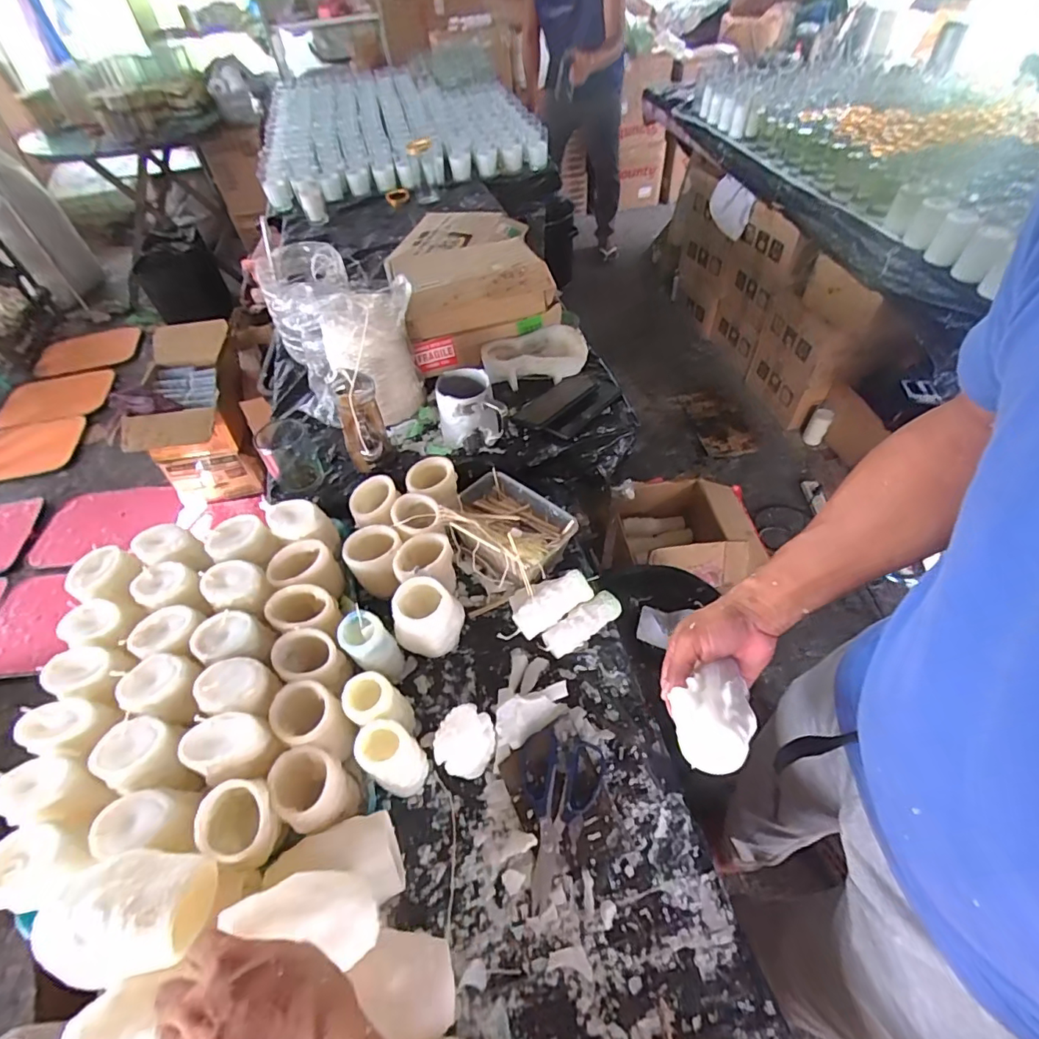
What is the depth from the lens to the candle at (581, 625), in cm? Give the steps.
Opposite edges: (547, 651), (616, 598)
True size across the view ≈ 11.1 cm
Apparent size = sqrt((616 - 547)^2 + (651 - 598)^2) = 87 px
Focal length ≈ 520 px
Distance from the camera = focal length * true size / apparent size = 520 * 11.1 / 87 = 66.3 cm
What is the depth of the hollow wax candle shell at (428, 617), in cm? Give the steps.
Opposite edges: (428, 577), (428, 658)
True size across the view ≈ 9.9 cm
Apparent size = 658 - 577 = 81 px
Distance from the camera = focal length * true size / apparent size = 520 * 9.9 / 81 = 63.6 cm
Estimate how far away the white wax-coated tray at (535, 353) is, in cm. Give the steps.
Opposite edges: (485, 372), (587, 343)
True size across the view ≈ 18.9 cm
Apparent size = sqrt((587 - 485)^2 + (372 - 343)^2) = 106 px
Distance from the camera = focal length * true size / apparent size = 520 * 18.9 / 106 = 92.7 cm
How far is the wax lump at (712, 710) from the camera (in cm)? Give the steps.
Opposite edges: (700, 667), (731, 774)
True size across the view ≈ 9.9 cm
Apparent size = sqrt((731 - 700)^2 + (774 - 667)^2) = 111 px
Distance from the camera = focal length * true size / apparent size = 520 * 9.9 / 111 = 46.4 cm
